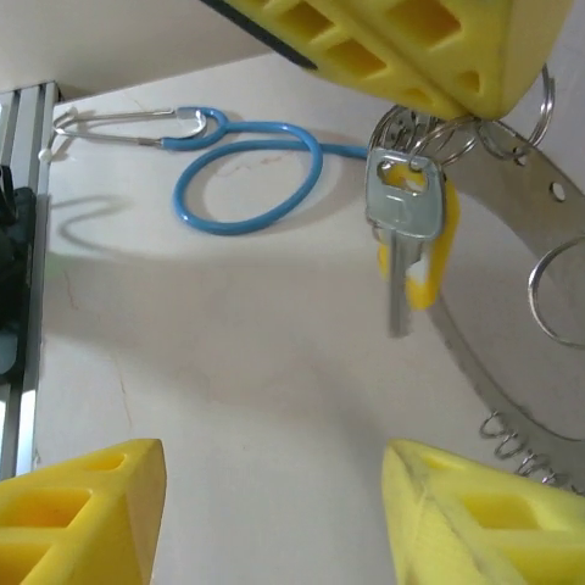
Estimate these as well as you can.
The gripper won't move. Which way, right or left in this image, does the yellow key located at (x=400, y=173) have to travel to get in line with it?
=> left
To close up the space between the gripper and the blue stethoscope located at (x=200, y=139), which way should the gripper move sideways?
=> left
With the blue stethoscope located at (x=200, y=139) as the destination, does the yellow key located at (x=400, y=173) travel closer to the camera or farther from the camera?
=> farther
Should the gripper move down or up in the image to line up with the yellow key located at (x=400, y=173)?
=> up
